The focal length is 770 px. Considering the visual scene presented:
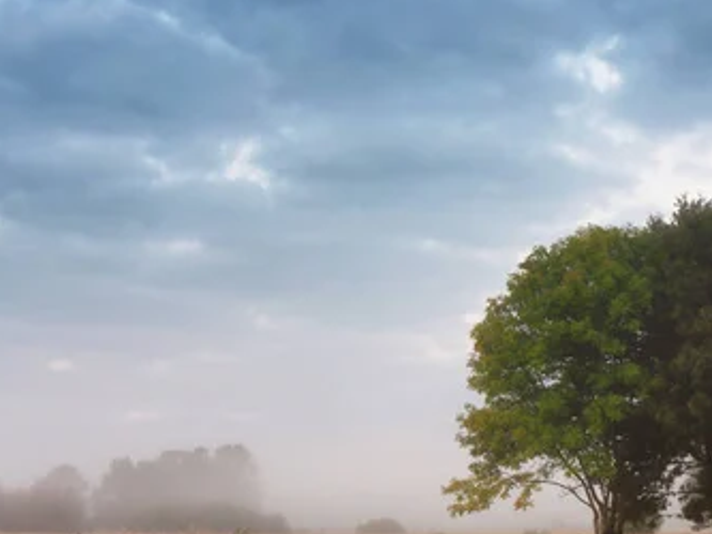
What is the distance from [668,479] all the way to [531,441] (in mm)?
6559

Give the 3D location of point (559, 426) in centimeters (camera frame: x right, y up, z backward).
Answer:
(923, -724, -3397)

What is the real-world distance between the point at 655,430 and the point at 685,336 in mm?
4429

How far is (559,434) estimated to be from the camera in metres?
32.9

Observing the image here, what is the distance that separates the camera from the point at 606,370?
33.6 m

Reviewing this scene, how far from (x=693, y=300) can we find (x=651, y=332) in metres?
3.59

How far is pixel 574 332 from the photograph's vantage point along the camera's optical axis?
33580 millimetres

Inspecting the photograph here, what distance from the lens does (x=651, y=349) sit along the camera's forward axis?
34.7 metres

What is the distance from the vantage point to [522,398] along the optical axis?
35.8 meters

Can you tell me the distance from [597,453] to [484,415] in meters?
5.49

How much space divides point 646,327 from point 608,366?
2836mm

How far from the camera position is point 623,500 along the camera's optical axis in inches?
1302

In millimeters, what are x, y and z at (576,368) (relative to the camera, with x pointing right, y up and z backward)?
(10202, -4709, -34613)

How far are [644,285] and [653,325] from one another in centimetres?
213

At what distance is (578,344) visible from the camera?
35.2 meters

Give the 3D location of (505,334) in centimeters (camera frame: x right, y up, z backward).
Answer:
(710, -319, -3576)

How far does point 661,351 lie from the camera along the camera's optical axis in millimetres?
34480

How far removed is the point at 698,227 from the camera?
33272 mm
